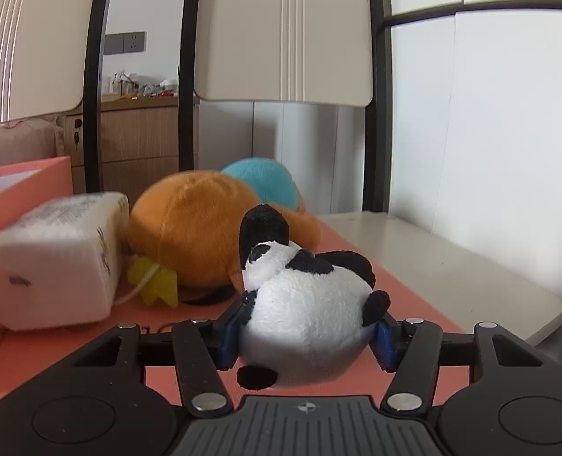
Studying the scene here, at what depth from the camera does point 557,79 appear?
23.8cm

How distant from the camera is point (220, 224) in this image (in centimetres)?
20.9

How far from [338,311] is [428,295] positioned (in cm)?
22.0

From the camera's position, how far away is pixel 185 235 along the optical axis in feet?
0.650

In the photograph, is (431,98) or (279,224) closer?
(279,224)

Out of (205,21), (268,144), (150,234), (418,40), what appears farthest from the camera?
(268,144)

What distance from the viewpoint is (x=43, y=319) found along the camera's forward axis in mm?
155

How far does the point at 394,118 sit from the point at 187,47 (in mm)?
348

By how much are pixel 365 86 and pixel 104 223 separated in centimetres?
46.0

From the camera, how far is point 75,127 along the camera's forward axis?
71.7 centimetres

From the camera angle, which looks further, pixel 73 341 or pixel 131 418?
pixel 73 341

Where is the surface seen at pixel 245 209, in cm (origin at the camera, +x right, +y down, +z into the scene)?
(-2.5, -1.2, 22.8)

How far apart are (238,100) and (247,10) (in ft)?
0.460

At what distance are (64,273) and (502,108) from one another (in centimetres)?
45.3

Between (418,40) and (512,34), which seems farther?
(418,40)

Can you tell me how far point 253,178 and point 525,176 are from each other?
0.306m

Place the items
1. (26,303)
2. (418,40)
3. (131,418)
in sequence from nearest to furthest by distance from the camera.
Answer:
(131,418) < (26,303) < (418,40)

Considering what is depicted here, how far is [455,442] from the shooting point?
0.142ft

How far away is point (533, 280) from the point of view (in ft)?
0.987

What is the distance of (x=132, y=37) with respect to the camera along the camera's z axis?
3.417ft

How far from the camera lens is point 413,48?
1.452 feet

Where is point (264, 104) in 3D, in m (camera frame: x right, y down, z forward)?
(-0.066, -0.460, 1.187)

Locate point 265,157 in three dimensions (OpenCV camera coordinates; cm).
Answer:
(-5.8, -26.4, 122.2)
